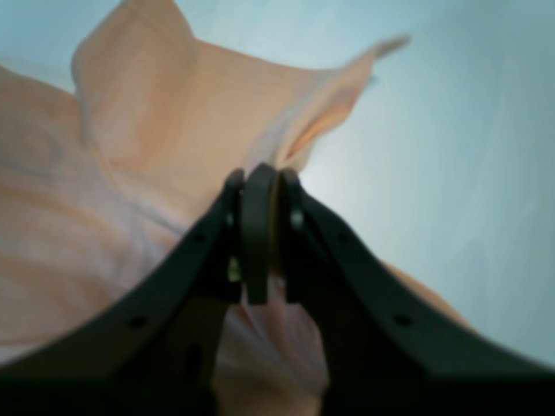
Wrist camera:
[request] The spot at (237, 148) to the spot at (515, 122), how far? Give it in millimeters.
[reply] Roughly 196 millimeters
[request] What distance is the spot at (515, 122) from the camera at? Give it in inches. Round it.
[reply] Roughly 9 inches
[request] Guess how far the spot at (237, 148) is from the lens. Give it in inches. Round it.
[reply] Roughly 7 inches
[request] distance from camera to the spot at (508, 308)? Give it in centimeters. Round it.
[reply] Roughly 22 centimeters
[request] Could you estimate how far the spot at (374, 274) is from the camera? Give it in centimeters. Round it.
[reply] Roughly 7 centimeters
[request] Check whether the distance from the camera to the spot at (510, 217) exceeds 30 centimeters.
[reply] No
